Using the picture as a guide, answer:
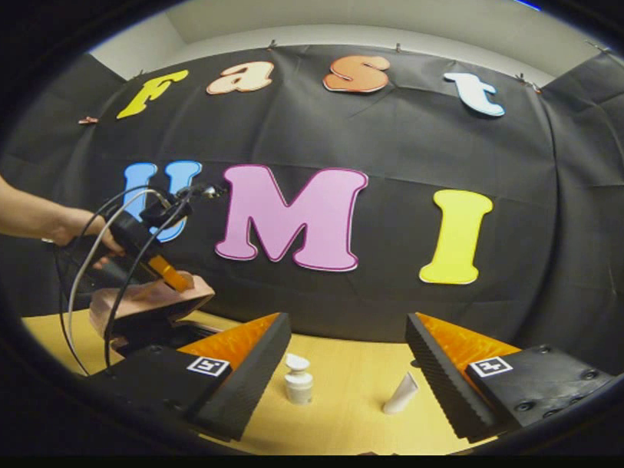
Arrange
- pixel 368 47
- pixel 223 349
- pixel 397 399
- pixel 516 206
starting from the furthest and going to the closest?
pixel 368 47 > pixel 516 206 > pixel 397 399 > pixel 223 349

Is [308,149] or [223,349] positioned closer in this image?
[223,349]

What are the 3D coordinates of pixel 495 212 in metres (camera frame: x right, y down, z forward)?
(0.477, -0.061, 0.506)

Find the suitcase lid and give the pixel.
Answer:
(152, 301)

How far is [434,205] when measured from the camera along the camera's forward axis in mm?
533

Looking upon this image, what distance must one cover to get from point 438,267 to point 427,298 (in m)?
0.097

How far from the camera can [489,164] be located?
0.511 metres

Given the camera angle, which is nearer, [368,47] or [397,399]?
[397,399]

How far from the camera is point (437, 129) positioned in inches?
21.11

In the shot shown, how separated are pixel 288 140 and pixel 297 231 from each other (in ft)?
0.879

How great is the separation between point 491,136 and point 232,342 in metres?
0.781

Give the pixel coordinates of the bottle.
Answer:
(298,383)

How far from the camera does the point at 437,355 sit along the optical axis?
8.0 cm

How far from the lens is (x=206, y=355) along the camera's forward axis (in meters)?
0.088

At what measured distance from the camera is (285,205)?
587 millimetres

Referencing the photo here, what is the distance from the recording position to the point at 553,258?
468 mm

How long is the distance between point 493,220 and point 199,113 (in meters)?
0.956

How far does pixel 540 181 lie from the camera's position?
479 millimetres

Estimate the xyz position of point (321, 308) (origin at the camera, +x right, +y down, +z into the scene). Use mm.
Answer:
(21, 220, 606)
